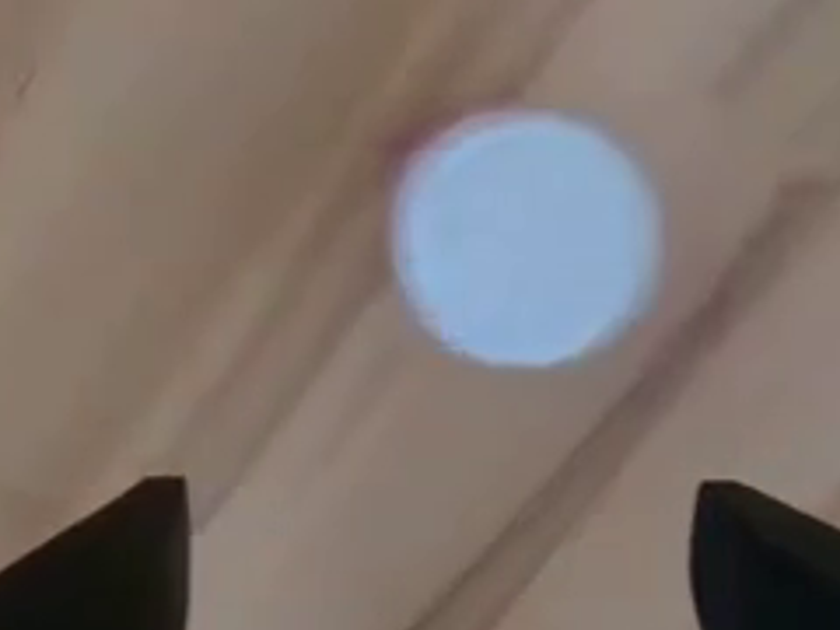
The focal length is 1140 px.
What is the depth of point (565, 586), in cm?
26.8
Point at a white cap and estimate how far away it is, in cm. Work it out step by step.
Location: (526, 229)
Opposite edges: (393, 238), (659, 238)
Apparent span = 659 - 393 = 266 px
Actual span ≈ 4.0 cm
Distance from the camera = focal length × actual span / apparent span = 1140 × 4.0 / 266 = 17.1 cm
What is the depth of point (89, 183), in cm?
24.4
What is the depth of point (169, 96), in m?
0.240
